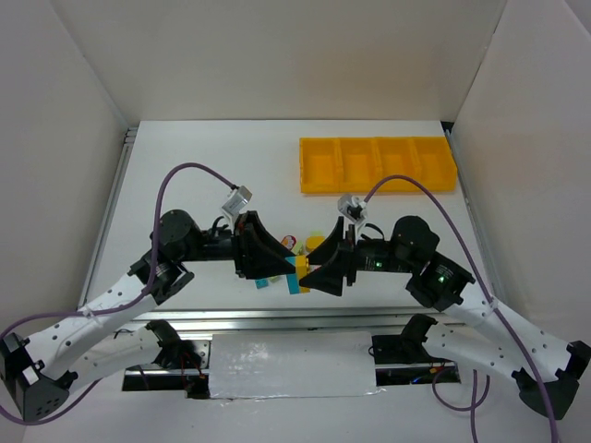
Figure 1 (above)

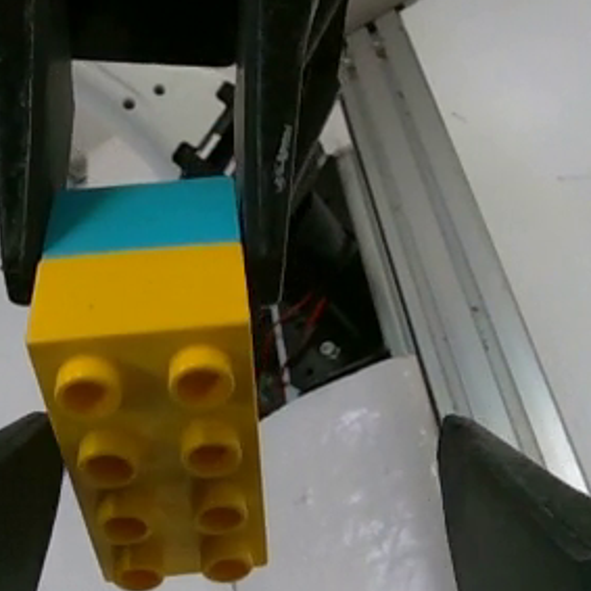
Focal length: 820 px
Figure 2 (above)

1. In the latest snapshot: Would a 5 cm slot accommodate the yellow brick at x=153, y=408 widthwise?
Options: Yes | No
Yes
